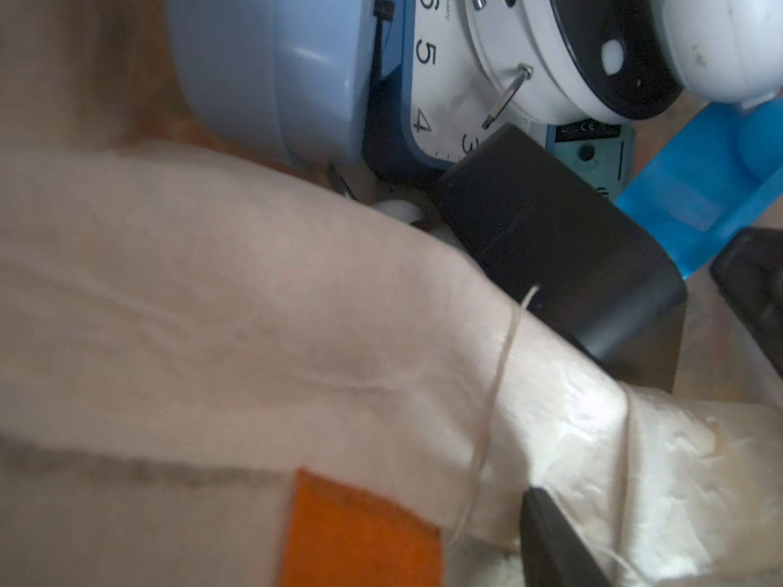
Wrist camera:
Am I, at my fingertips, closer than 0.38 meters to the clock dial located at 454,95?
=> Yes
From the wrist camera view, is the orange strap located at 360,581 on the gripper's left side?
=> Yes
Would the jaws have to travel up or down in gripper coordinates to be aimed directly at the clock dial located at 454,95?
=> Up
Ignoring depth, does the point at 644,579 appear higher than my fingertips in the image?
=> No
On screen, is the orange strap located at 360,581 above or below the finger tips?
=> Below
